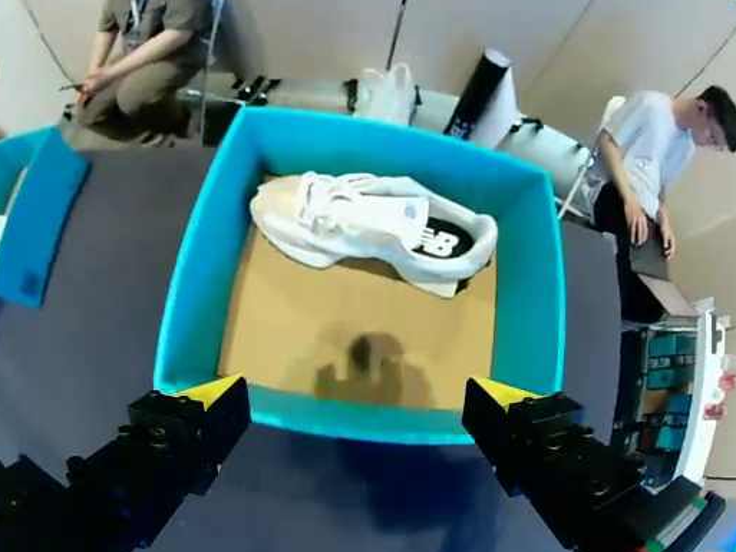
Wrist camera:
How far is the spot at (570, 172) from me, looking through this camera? 62.2 in
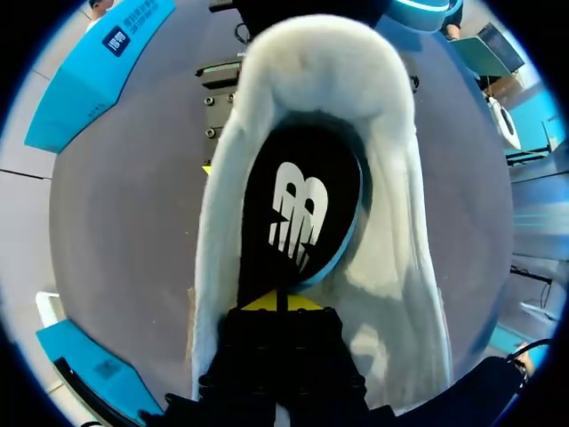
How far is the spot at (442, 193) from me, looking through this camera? 5.4 in
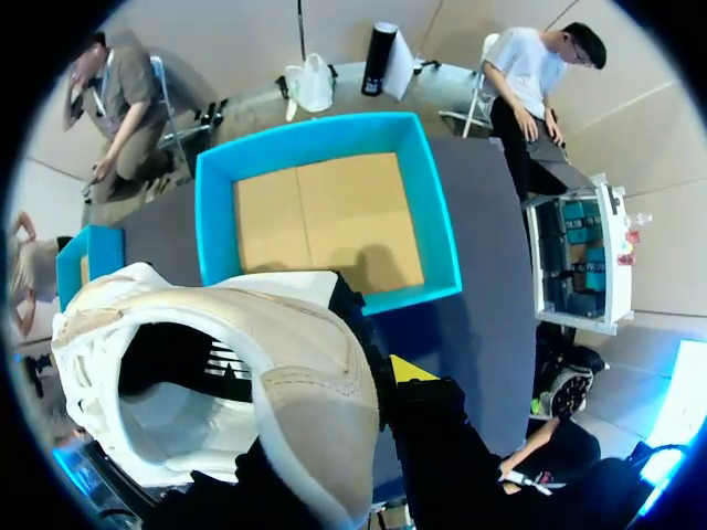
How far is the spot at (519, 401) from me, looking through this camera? 19.8 in
